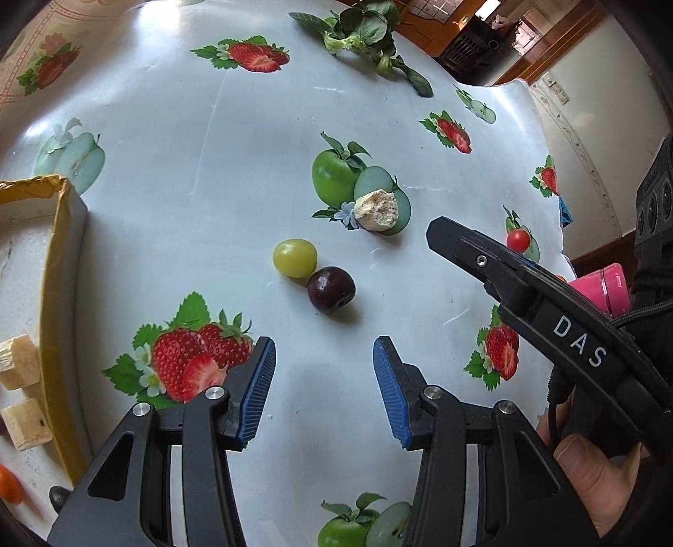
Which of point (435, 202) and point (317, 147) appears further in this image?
point (435, 202)

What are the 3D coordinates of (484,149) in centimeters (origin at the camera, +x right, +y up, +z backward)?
(23.6, 18.7, -29.3)

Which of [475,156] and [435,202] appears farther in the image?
[475,156]

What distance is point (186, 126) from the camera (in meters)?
0.15

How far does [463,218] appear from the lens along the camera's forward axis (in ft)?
0.77

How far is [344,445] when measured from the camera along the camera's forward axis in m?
0.14

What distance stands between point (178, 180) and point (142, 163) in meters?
0.03

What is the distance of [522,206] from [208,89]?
1.372ft

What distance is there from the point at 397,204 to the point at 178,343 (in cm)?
19.2

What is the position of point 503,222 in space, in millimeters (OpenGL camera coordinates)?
(226, 67, -263)

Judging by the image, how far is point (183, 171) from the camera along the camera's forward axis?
5.79 inches

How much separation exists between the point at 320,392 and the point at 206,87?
241 millimetres

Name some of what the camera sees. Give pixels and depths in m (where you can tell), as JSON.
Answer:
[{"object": "dark plum", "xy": [331, 289], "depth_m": 0.147}, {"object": "green grape", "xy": [295, 258], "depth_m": 0.148}, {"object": "tray", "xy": [63, 320]}]

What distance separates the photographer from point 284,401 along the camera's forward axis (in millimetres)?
136

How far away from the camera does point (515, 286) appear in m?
0.07

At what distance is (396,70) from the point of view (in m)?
0.26

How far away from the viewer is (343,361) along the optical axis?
156 mm

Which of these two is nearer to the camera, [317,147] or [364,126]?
[317,147]
